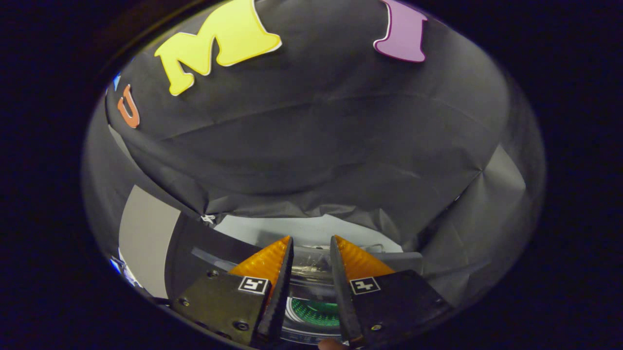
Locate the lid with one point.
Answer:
(204,253)

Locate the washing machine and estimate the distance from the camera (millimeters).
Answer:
(311, 228), 1146 millimeters

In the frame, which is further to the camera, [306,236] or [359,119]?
[306,236]

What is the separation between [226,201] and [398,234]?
1292mm

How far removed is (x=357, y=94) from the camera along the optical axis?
0.311 metres

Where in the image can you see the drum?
(314,314)

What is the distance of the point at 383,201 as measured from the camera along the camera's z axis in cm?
70.4

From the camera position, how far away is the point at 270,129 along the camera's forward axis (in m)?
0.420

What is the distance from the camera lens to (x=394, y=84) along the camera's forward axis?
26.8 centimetres

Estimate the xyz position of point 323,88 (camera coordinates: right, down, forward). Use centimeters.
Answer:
(1.7, -23.1, 30.1)

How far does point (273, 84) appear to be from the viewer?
0.928ft

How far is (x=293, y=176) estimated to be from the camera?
0.678 metres

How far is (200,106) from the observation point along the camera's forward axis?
12.20 inches

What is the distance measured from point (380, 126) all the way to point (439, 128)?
0.630 feet

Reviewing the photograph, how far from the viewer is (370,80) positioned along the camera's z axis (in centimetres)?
27.2

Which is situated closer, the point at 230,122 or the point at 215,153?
the point at 230,122

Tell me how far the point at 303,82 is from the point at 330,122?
5.92 inches

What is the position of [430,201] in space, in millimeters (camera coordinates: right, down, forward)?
(486, 120, 526)

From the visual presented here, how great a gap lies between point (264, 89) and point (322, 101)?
0.143m
